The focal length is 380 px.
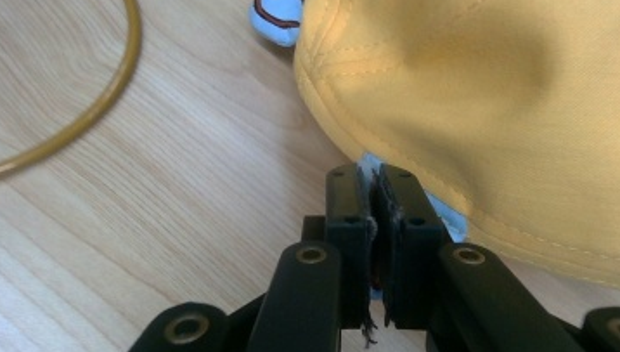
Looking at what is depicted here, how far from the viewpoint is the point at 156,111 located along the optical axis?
0.580ft

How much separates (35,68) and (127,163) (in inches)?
2.44

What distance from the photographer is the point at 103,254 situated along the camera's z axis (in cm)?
14.9

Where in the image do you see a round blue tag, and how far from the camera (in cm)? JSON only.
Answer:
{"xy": [279, 7], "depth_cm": 18.3}

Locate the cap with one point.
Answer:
(503, 103)

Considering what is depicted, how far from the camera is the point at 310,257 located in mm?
74

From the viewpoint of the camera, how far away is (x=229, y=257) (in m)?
0.158

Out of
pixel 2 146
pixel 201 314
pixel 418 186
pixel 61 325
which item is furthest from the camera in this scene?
pixel 2 146

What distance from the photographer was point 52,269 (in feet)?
0.471

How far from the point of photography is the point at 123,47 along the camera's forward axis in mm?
186

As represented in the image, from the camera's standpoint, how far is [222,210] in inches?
6.49

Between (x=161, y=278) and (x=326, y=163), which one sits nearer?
(x=161, y=278)

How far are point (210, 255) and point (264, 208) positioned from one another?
3.0 cm

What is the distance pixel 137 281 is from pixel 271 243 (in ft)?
0.174

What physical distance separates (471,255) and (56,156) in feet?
0.538

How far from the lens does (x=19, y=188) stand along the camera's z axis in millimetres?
153

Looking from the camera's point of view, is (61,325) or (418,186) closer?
(418,186)

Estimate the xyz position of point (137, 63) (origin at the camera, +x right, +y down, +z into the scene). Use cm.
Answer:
(-8.2, -5.4, 18.5)

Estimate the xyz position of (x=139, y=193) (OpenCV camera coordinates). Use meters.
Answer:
(-0.071, 0.007, 0.161)
